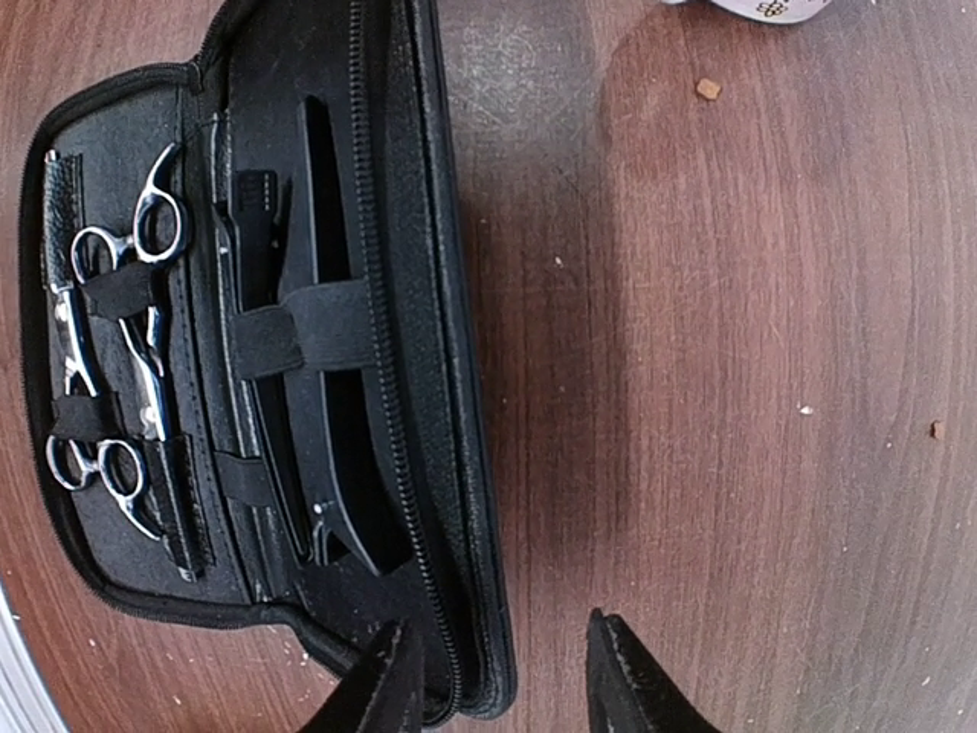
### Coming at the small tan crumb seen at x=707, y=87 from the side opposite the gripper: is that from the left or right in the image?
Right

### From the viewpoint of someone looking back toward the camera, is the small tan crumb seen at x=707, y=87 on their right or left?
Left

